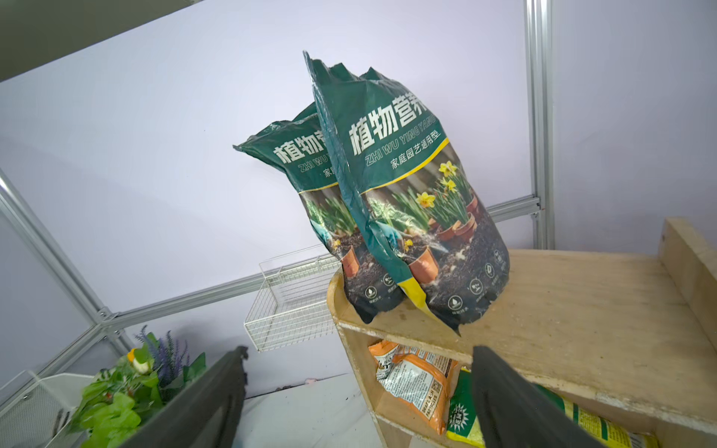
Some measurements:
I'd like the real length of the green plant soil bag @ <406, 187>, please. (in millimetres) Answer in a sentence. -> The length of the green plant soil bag @ <406, 187> is about 298 millimeters.
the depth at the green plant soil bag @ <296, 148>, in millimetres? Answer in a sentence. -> The image puts the green plant soil bag @ <296, 148> at a depth of 352 millimeters.
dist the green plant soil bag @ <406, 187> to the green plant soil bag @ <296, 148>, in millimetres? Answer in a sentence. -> The distance of the green plant soil bag @ <406, 187> from the green plant soil bag @ <296, 148> is about 160 millimeters.
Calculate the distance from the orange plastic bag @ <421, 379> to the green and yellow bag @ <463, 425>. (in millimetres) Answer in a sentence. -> The actual distance between the orange plastic bag @ <421, 379> and the green and yellow bag @ <463, 425> is close to 81 millimeters.
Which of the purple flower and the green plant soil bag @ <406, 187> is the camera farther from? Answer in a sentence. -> Between the purple flower and the green plant soil bag @ <406, 187>, the object deeper in the scene is the purple flower.
